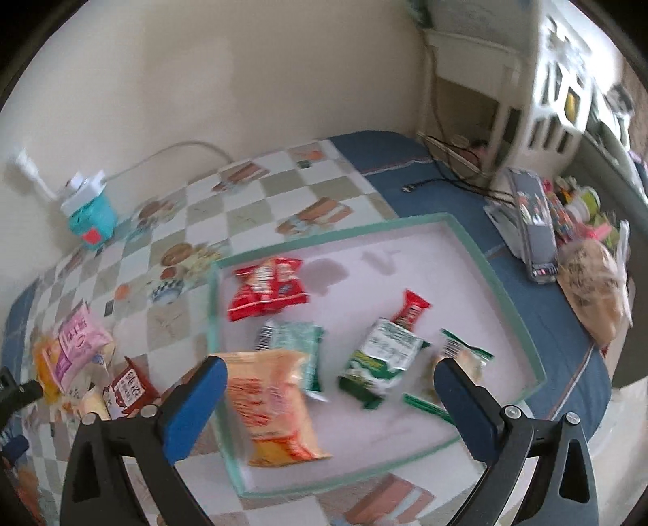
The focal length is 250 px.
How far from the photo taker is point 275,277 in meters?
0.221

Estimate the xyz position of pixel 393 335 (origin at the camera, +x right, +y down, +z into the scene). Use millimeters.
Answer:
(55, 43, 202)

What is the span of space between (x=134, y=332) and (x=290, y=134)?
0.449 metres

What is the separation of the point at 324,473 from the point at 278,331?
0.429ft

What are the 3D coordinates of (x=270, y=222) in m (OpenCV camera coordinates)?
(-0.078, -0.084, 0.321)

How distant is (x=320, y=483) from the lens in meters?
0.159

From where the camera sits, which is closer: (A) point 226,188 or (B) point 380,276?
(B) point 380,276

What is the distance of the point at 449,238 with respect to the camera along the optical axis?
29.1cm

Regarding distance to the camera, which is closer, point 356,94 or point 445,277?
point 445,277

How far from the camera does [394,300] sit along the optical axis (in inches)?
9.87

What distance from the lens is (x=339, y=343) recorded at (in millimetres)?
227

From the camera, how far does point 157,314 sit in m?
0.250

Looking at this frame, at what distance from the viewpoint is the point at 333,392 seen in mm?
202

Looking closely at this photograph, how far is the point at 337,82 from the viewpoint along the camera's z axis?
37.8 cm

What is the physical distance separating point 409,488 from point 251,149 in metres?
0.569

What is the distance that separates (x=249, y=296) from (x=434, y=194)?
319mm

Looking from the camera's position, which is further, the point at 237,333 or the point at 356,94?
the point at 356,94
